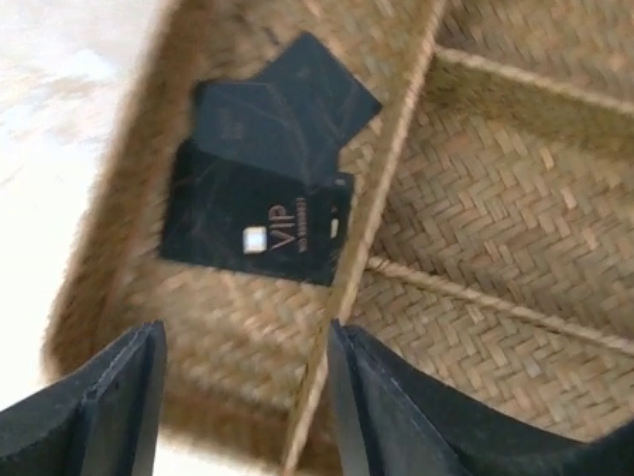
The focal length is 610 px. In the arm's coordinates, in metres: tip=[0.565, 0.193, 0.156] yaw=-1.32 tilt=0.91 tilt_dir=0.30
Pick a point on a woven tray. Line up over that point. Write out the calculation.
Woven tray: at (586, 36)
Going straight down, the gripper lands at: (265, 336)
Offset right in the picture ≈ 0.158 m
Offset up in the picture ≈ 0.141 m
Picture right, in the arm's axes = (cos(yaw), sin(yaw)) = (cos(-1.32), sin(-1.32)) = (0.248, -0.969)
Picture up, in the arm's axes = (-sin(yaw), cos(yaw)) = (0.969, 0.248)
Move = offset right * picture right + offset up * picture up = 0.158 * (0.248, -0.969) + 0.141 * (0.969, 0.248) = (0.176, -0.118) m
New position = tip + move = (0.565, 0.193) + (0.176, -0.118) = (0.741, 0.075) m
Distance to move = sqrt(0.176^2 + (-0.118)^2) = 0.212 m
Lined up before moving (within 0.02 m)? 0.212 >= 0.02, so no
